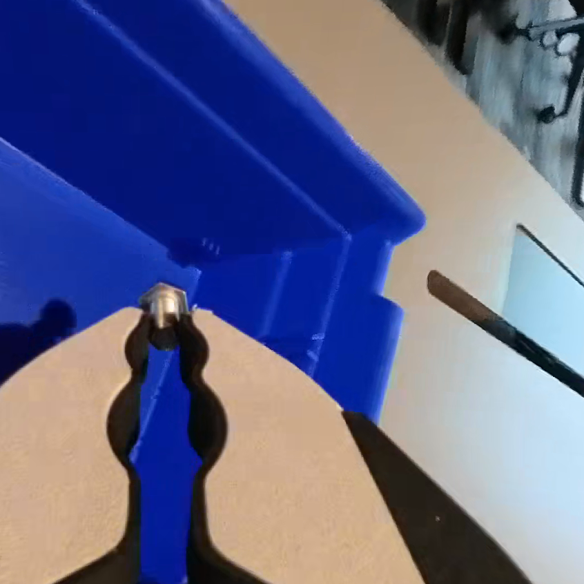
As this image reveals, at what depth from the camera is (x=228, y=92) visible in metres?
0.166

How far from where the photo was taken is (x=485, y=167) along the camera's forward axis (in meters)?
0.536

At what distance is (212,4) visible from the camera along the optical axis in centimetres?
14.5

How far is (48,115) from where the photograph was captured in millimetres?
181

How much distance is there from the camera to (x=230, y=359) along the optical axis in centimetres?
10.3

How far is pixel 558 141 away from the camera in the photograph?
2728mm

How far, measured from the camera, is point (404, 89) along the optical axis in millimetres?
442

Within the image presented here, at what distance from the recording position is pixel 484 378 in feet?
1.653

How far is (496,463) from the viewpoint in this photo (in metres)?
0.504
